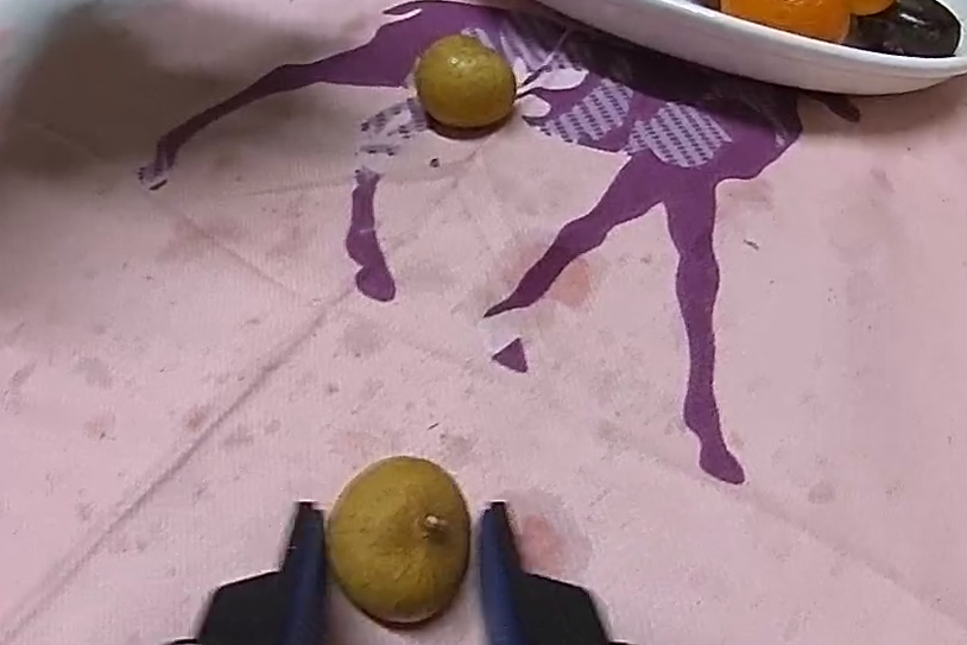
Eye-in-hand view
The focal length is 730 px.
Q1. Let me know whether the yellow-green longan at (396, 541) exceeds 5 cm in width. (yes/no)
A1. No

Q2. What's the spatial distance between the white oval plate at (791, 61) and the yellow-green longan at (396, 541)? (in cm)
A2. 17 cm

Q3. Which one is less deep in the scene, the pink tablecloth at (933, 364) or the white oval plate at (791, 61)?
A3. The pink tablecloth

